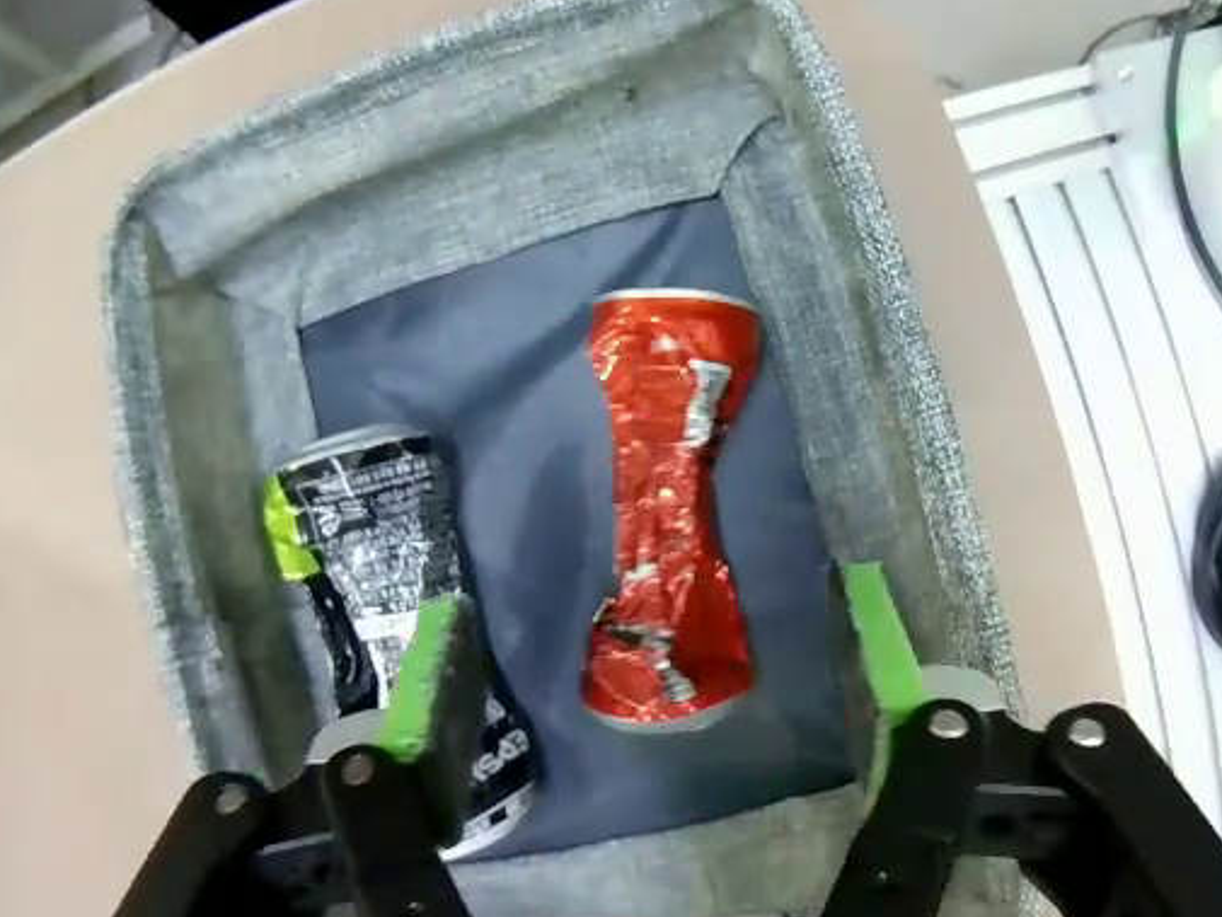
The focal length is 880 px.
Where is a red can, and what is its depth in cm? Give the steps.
Pixel: (673, 354)
Edge pixels: (667, 730), (676, 292)
Span in pixels = sqrt((676 - 667)**2 + (730 - 292)**2) = 438 px
Physical span ~ 12.1 cm
Distance = focal length * physical span / span in pixels = 880 * 12.1 / 438 = 24.3 cm
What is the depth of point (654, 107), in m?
0.270
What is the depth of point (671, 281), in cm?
28.8
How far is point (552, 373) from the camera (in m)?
0.292
